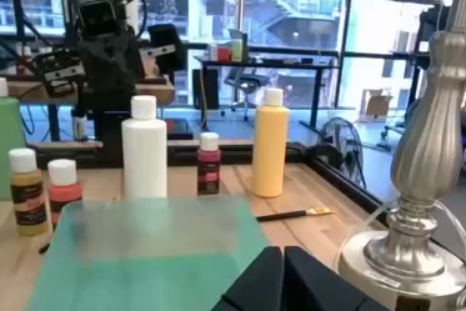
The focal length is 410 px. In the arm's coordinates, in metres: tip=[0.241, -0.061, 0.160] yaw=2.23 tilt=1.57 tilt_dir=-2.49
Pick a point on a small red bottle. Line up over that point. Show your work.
Small red bottle: pixel (64, 186)
Going straight down, the gripper lands: below the picture
Error right in the picture ≈ -0.203 m
Error up in the picture ≈ 0.301 m
Picture right, in the arm's axes = (cos(yaw), sin(yaw)) = (cos(2.23), sin(2.23)) = (-0.612, 0.790)
Picture up, in the arm's axes = (-sin(yaw), cos(yaw)) = (-0.790, -0.612)
Move = error right × picture right + error up × picture up = -0.203 × (-0.612, 0.790) + 0.301 × (-0.790, -0.612) = (-0.114, -0.345) m
New position = tip + move = (0.241, -0.061) + (-0.114, -0.345) = (0.127, -0.406) m
Distance to move = √((-0.114)² + (-0.345)²) = 0.363 m
Lined up before the move (within 0.02 m)? 0.363 ≥ 0.02, so no
